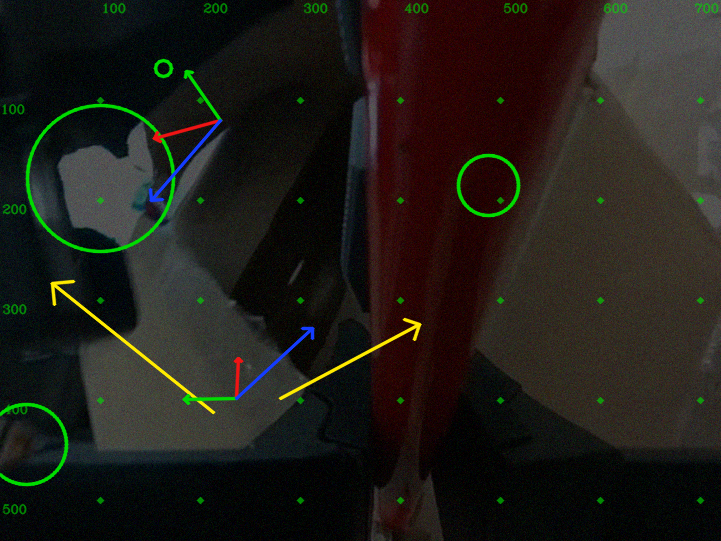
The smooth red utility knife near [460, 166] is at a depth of 4.5 centimeters.
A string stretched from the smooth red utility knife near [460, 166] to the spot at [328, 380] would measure 4.4 centimeters.
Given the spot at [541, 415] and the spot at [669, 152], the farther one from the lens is the spot at [669, 152].
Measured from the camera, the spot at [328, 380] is 7.6 centimeters away.
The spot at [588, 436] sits 6.2 centimeters from the camera.
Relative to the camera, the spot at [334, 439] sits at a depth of 6.0 centimeters.
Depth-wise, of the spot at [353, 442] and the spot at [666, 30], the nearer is the spot at [353, 442].
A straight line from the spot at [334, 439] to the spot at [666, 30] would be 29.4 centimeters long.
